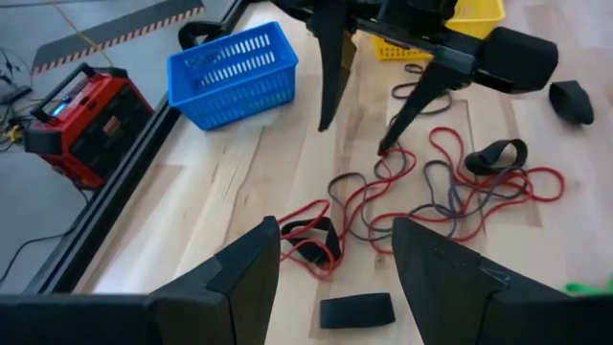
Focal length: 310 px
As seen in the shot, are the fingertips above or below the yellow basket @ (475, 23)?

Below.

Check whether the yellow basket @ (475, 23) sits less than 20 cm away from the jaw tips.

No.

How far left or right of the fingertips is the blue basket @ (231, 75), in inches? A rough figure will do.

Left: 5 in.

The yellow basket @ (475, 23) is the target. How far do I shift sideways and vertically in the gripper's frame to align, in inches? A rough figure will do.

Right: 7 in, then up: 4 in.

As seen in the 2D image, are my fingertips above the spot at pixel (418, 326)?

Yes.

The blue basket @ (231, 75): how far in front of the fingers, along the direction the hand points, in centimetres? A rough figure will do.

36 cm.

